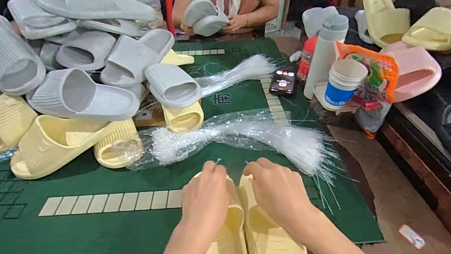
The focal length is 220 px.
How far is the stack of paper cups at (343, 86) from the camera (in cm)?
50.6
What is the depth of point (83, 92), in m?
0.442
